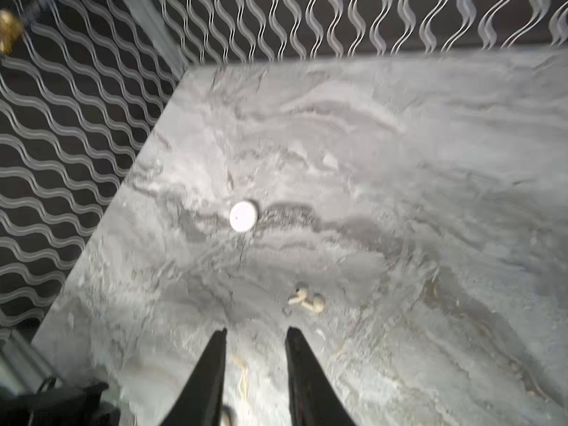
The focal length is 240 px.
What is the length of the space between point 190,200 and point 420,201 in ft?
1.271

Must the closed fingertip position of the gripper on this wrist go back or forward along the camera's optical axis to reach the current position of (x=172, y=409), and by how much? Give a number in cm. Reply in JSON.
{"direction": "back", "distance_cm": 3.8}

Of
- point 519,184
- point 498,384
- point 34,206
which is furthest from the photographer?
point 34,206

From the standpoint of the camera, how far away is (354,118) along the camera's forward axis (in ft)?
1.418

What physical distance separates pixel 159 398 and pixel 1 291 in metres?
0.399

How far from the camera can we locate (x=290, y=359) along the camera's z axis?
84 millimetres

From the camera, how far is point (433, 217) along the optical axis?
34.2 cm

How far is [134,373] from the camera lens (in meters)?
0.354

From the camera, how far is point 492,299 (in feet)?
0.971

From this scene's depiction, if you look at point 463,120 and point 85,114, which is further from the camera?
point 85,114

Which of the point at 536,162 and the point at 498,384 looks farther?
the point at 536,162

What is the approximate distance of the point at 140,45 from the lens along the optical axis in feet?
1.867

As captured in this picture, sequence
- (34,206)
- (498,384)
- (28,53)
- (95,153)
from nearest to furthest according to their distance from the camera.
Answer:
(498,384) → (28,53) → (34,206) → (95,153)

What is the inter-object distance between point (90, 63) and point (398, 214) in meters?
0.677

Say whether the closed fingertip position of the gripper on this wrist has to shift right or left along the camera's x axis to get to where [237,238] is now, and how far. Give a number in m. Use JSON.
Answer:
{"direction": "left", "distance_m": 0.069}

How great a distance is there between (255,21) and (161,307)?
0.585 m

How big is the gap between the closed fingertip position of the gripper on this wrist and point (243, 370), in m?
0.277

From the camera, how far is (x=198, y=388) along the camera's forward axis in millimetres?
64

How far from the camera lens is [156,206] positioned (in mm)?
474

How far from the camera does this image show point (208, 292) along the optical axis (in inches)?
14.80

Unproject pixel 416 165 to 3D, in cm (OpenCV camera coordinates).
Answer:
(19.2, -6.6, 37.4)

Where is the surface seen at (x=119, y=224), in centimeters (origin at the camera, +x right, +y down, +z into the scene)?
(-36.0, 2.4, 48.1)

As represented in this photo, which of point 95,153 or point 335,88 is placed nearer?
point 335,88

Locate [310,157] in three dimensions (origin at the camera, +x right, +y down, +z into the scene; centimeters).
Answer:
(4.3, -9.3, 42.6)

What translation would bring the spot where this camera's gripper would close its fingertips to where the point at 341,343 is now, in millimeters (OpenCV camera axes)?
(82, 103, 216)

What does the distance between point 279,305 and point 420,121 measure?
1.129ft

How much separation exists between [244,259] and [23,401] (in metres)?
0.277
